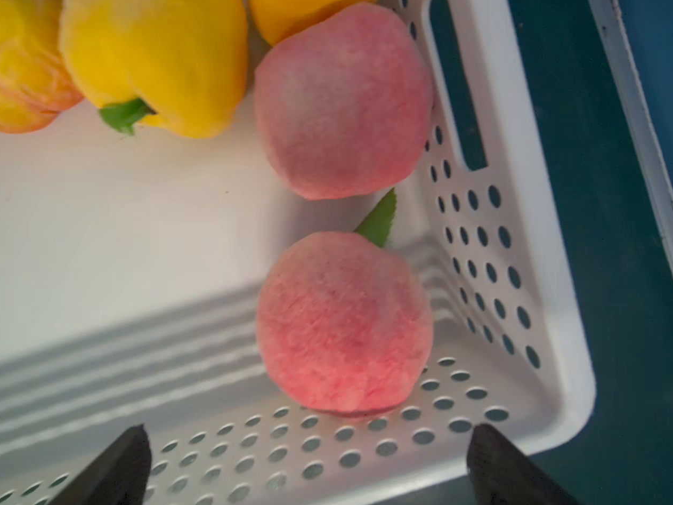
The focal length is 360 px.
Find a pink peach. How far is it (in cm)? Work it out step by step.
Pixel: (344, 309)
Opposite edges: (263, 286), (423, 366)
Size in pixels = sqrt((423 - 263)**2 + (366 - 286)**2) = 179 px
Actual size ~ 7.2 cm
Depth = focal length * actual size / size in pixels = 360 * 7.2 / 179 = 14.5 cm
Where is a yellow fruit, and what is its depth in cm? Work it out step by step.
Pixel: (152, 37)
Opposite edges: (60, 42), (246, 42)
Size in pixels = 246 - 60 = 186 px
Actual size ~ 7.2 cm
Depth = focal length * actual size / size in pixels = 360 * 7.2 / 186 = 13.9 cm
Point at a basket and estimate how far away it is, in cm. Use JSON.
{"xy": [56, 322], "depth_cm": 19.9}
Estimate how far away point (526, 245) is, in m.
0.124
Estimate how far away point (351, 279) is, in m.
0.140
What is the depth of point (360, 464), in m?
0.134
